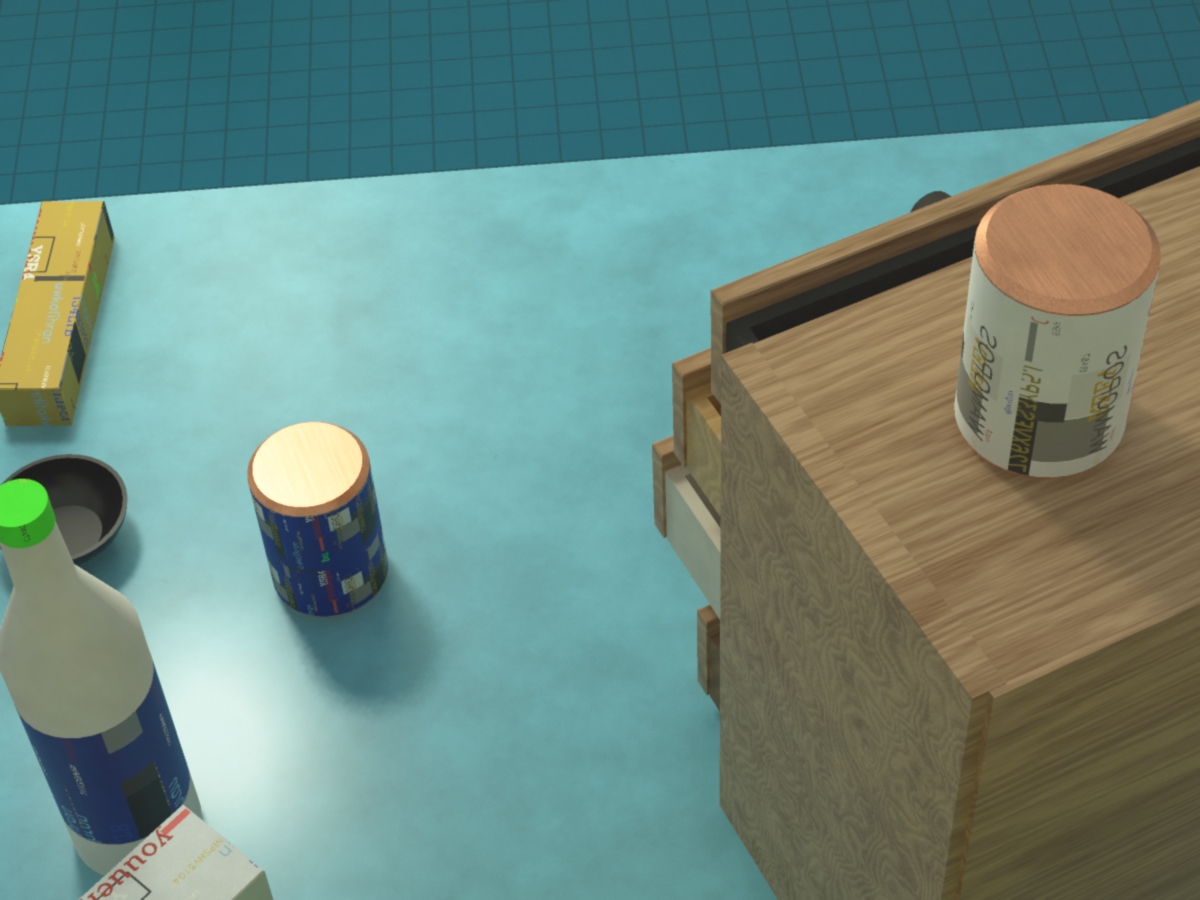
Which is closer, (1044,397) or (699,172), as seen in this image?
(1044,397)

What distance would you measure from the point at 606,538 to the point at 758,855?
257 millimetres

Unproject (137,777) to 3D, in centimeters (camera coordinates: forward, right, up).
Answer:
(123.5, -25.3, -17.9)

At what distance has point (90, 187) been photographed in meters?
2.575

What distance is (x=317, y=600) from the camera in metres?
1.403

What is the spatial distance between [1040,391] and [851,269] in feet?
0.630

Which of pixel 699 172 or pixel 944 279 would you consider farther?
pixel 699 172

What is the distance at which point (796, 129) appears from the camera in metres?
2.592

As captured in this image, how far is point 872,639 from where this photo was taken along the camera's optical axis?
3.216 ft

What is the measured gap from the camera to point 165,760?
1.251 m

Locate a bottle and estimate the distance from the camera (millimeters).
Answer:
(86, 690), 1164 millimeters

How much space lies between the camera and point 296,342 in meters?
1.575

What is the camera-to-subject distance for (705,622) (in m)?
1.296

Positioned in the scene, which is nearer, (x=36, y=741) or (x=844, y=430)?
(x=844, y=430)

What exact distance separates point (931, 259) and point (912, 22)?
1667mm

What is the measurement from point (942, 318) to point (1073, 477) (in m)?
0.107

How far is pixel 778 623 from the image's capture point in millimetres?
1093

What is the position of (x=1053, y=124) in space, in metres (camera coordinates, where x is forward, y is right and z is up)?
(2.581, 0.518, 0.372)
